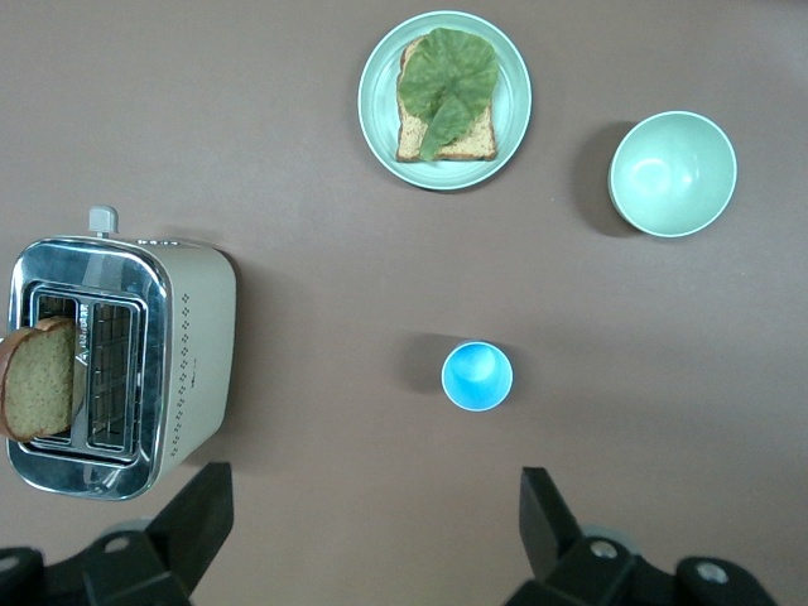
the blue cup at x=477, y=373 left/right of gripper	right
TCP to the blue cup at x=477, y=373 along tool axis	17.0 inches
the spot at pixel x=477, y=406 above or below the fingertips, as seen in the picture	above
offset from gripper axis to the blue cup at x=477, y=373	right: 3.7 inches, then down: 2.2 inches
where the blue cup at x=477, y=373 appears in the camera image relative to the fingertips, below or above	above
